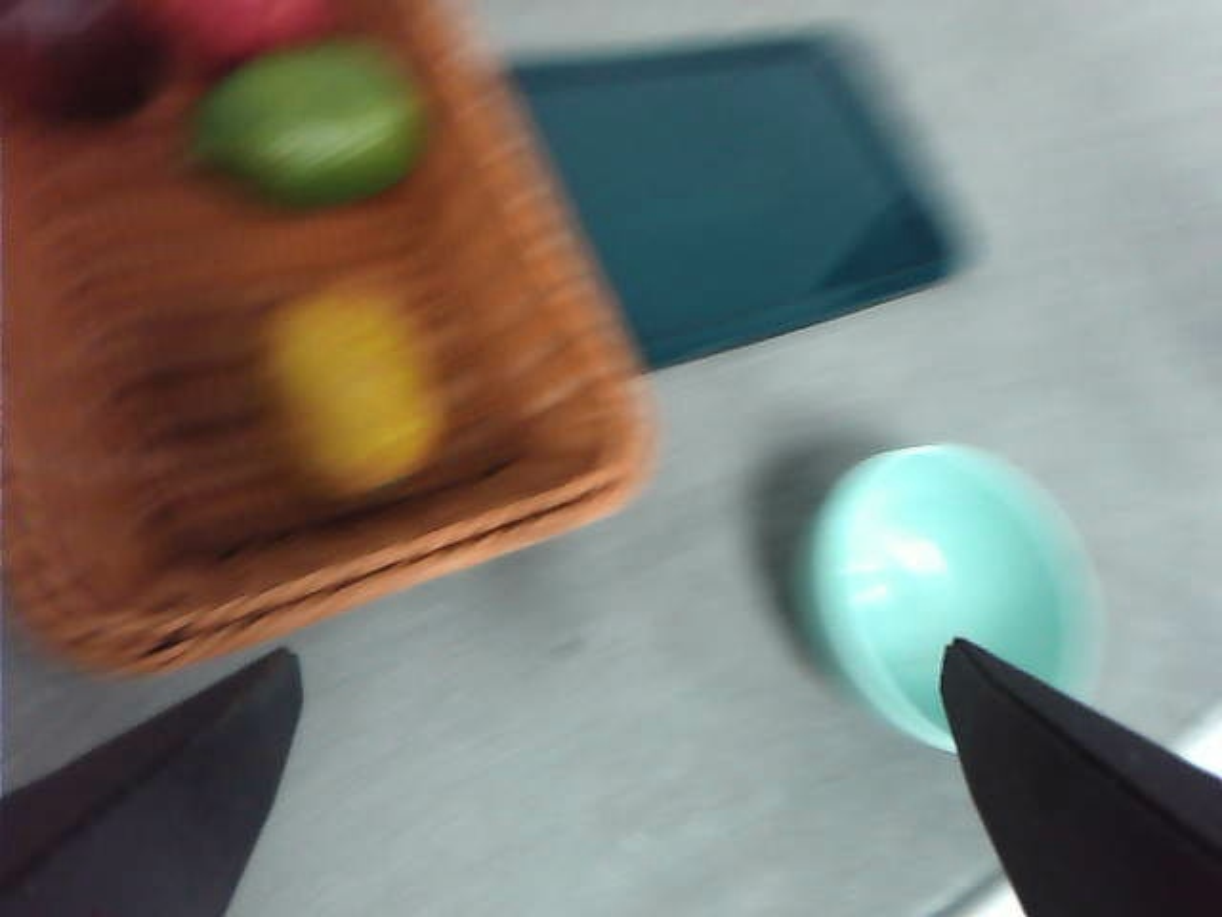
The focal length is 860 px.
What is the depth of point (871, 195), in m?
0.468
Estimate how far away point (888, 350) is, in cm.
44.1
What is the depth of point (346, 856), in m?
0.285
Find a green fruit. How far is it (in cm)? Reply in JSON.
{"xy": [319, 125], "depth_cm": 30.4}
